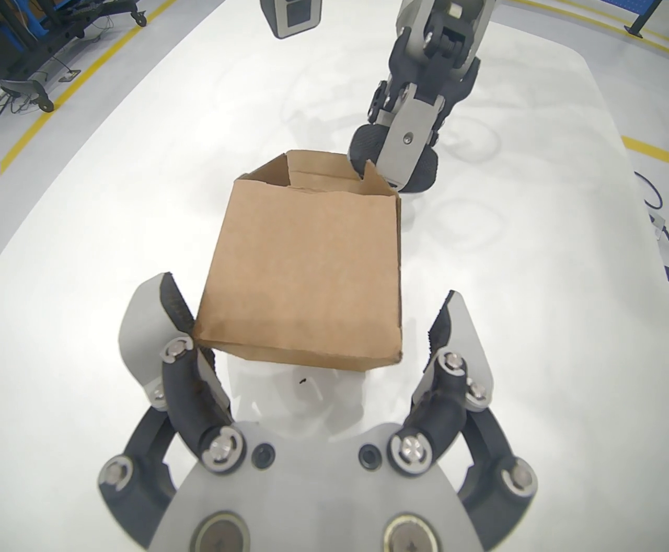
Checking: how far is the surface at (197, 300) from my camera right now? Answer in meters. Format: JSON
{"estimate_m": 0.182}
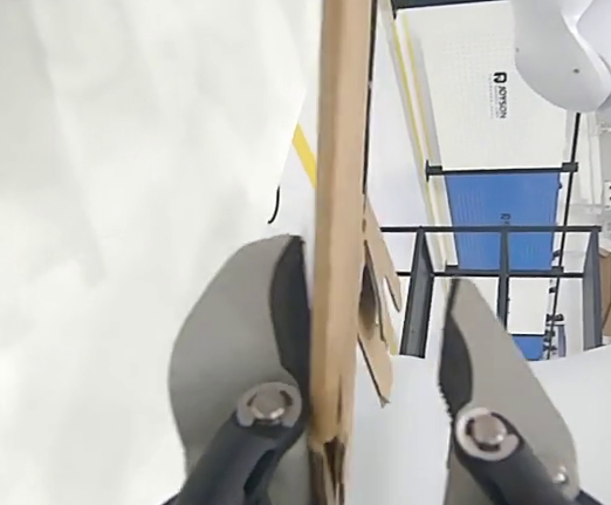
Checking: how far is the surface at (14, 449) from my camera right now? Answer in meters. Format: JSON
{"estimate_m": 0.252}
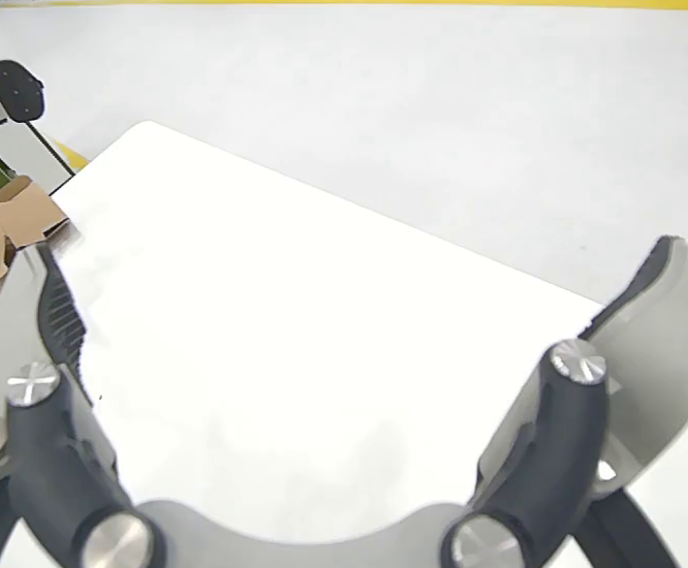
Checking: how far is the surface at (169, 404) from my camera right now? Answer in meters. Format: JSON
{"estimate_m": 0.421}
